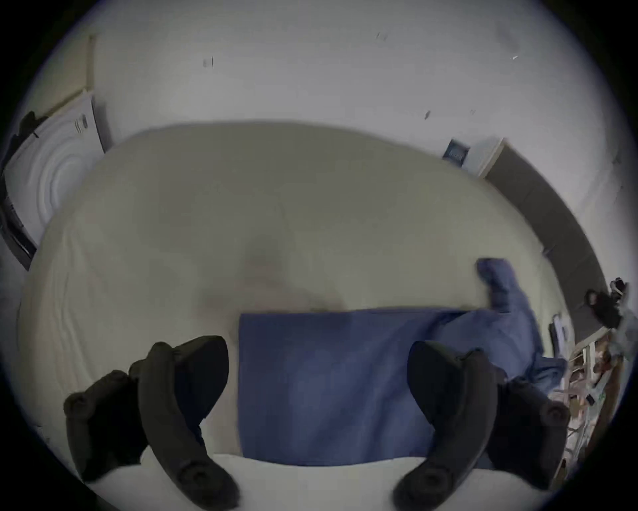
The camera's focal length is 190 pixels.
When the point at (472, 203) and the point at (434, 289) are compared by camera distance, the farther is the point at (472, 203).
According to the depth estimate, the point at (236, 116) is 59 centimetres from the camera.
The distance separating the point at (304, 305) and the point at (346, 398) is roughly 11 centimetres.
